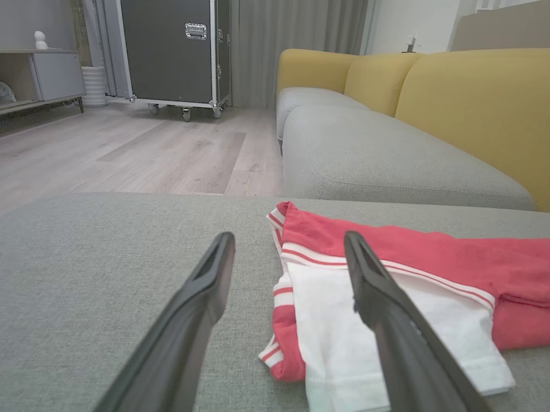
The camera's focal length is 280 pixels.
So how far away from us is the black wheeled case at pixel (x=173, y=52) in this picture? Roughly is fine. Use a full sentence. From the viewpoint of this photo, the black wheeled case at pixel (x=173, y=52) is 225 cm away.
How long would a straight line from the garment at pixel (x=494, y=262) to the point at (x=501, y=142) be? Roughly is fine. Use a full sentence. The straight-line distance between the garment at pixel (x=494, y=262) and the point at (x=501, y=142) is 78 cm.
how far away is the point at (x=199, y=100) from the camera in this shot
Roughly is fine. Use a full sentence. Relative to the camera, the point at (x=199, y=100) sits at a depth of 242 cm.
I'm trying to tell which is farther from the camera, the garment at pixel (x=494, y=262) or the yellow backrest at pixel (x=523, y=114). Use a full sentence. Of the garment at pixel (x=494, y=262) and the yellow backrest at pixel (x=523, y=114), the one with the larger depth is the yellow backrest.
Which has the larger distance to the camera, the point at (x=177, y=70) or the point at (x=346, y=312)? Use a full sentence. Measured from the camera, the farther of the point at (x=177, y=70) and the point at (x=346, y=312) is the point at (x=177, y=70).
